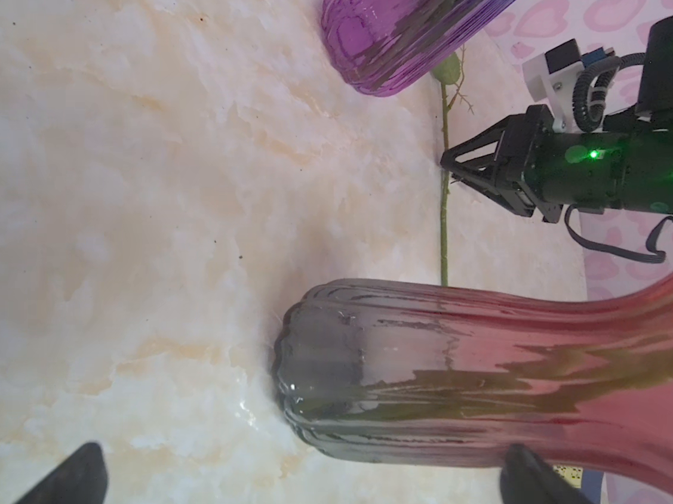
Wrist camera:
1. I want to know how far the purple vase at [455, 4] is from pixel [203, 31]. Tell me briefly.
~17.9 cm
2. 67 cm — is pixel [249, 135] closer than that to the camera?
Yes
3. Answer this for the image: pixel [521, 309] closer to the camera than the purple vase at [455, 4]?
Yes
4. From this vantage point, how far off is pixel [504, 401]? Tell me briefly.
About 17.0 cm from the camera.
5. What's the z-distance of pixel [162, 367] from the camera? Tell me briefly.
Looks like 20.6 cm.
